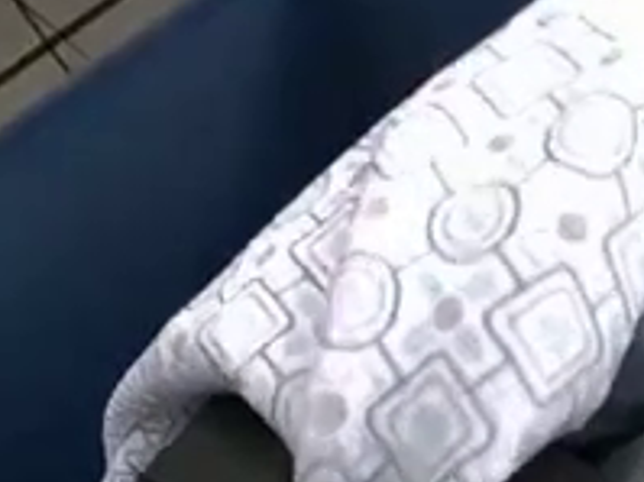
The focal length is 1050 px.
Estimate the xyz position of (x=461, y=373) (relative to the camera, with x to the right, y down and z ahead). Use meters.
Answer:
(0.010, 0.010, 0.077)

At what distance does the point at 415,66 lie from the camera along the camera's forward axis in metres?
0.30

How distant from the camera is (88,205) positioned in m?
0.31

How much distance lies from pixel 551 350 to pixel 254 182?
0.26 m

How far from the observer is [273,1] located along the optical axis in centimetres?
31.4

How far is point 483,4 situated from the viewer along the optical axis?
0.27m

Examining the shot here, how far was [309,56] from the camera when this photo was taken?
0.33 metres

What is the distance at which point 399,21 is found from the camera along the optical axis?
301mm

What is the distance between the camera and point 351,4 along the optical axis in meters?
0.31

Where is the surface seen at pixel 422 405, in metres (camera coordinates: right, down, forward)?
(0.007, 0.012, 0.076)

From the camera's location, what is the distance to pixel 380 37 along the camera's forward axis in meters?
0.31

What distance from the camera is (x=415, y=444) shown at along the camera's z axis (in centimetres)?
7.6

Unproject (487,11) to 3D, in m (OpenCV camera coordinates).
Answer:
(0.042, -0.060, 0.274)
